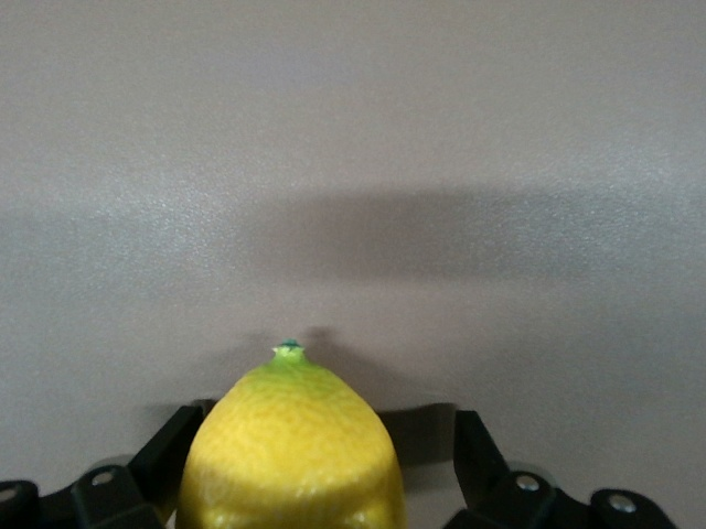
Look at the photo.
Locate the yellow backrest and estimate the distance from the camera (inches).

no yellow backrest in view

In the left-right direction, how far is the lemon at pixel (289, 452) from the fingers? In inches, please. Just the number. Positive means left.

0.2

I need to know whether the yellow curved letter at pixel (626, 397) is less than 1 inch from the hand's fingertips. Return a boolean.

not in this picture

